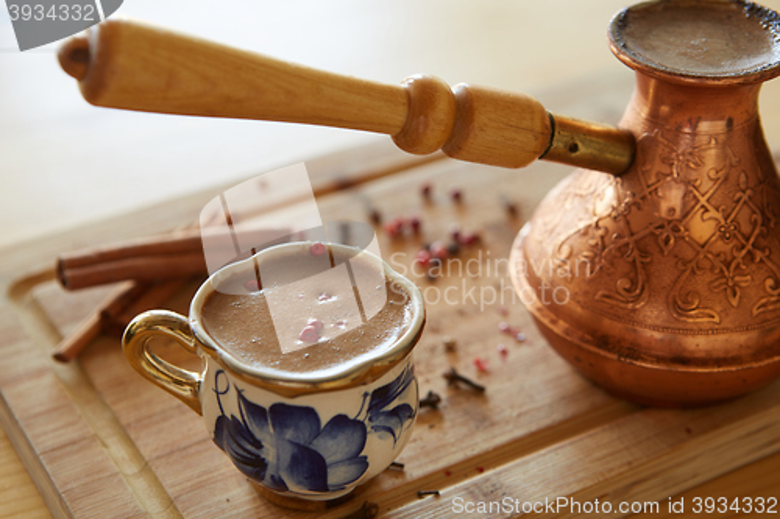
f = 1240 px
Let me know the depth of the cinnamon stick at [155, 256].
474 mm.

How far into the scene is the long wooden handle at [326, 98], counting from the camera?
333 mm.

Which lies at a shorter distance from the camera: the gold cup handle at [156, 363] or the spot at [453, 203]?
The gold cup handle at [156, 363].

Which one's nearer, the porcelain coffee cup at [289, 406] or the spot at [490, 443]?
The porcelain coffee cup at [289, 406].

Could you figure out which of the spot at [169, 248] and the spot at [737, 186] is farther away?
The spot at [169, 248].

